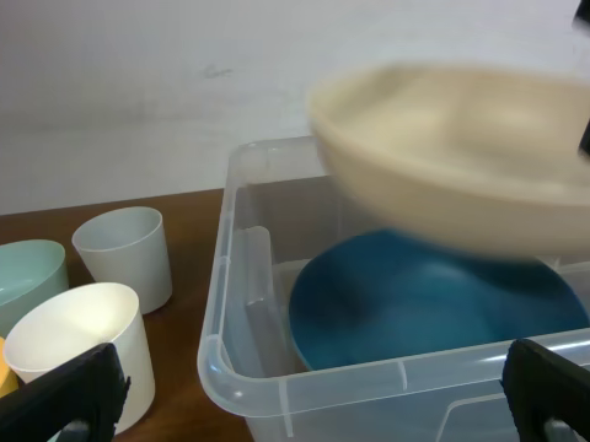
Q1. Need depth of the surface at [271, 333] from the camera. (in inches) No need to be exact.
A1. 11

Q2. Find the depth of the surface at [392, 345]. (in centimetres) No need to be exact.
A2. 29

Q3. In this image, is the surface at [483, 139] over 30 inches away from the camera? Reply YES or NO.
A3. NO

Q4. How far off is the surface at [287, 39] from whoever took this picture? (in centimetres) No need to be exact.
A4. 55

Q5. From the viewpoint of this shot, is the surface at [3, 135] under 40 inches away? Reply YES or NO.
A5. YES

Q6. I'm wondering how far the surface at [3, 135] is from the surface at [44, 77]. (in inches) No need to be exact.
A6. 4

